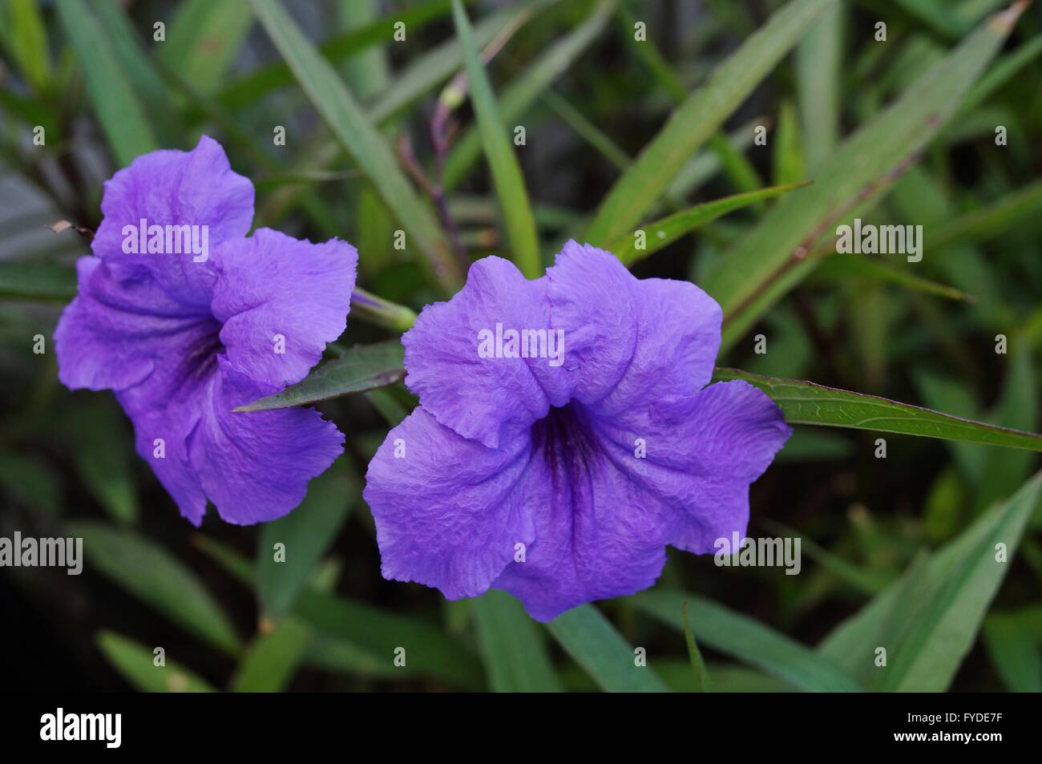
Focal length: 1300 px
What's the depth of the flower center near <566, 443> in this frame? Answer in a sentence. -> It's roughly 16.5 centimeters from the lens.
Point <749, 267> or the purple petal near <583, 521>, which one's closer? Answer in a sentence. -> It looks like the purple petal near <583, 521> is nearer.
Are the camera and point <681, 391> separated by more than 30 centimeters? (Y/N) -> N.
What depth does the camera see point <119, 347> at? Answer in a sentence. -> That's 17.7 centimeters.
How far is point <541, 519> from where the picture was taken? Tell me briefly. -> 16.1 centimeters.
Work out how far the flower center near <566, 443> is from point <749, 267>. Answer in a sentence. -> It comes to 5.6 centimeters.
